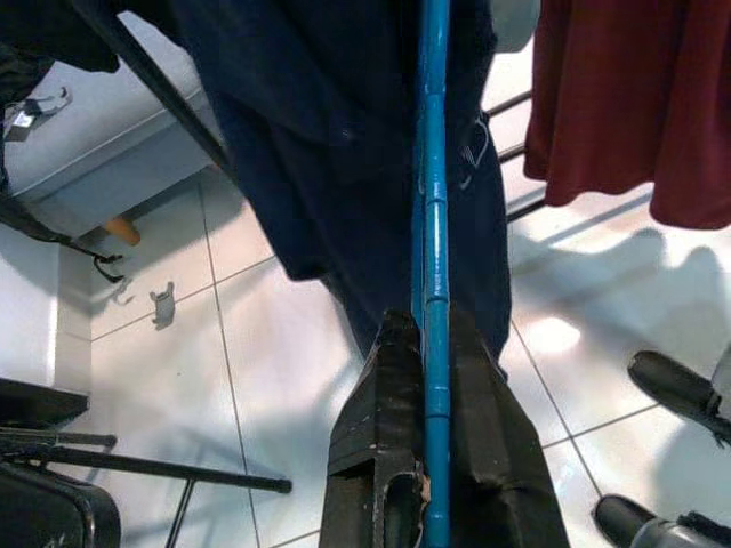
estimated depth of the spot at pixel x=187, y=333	95 cm
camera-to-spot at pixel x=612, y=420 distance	66 cm
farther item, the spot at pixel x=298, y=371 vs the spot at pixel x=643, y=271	the spot at pixel x=298, y=371
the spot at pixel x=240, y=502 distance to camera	78 cm
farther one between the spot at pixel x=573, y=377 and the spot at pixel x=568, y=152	the spot at pixel x=573, y=377
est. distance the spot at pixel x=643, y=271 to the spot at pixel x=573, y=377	21 cm
